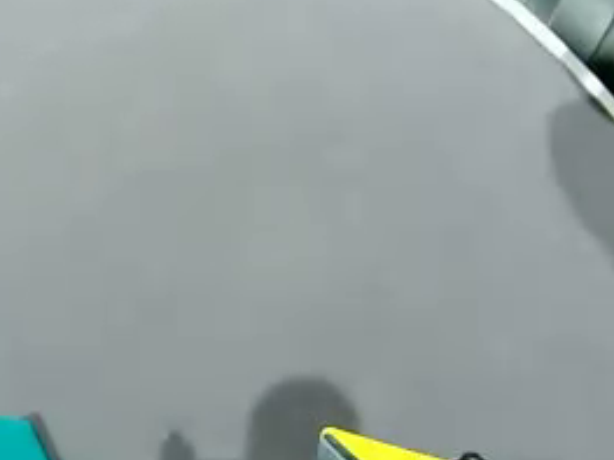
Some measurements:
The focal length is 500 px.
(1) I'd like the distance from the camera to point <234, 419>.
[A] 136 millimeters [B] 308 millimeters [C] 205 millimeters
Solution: [B] 308 millimeters
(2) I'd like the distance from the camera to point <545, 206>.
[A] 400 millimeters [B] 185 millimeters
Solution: [A] 400 millimeters
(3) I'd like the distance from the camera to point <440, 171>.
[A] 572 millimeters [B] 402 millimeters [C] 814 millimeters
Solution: [B] 402 millimeters
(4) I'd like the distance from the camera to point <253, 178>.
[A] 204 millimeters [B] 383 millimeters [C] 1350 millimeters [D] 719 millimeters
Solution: [B] 383 millimeters
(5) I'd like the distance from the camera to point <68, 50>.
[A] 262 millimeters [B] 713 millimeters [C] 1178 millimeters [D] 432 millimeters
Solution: [D] 432 millimeters
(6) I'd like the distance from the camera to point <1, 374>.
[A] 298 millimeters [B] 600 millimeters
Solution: [A] 298 millimeters
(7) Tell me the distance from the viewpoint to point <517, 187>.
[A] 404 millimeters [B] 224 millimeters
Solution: [A] 404 millimeters
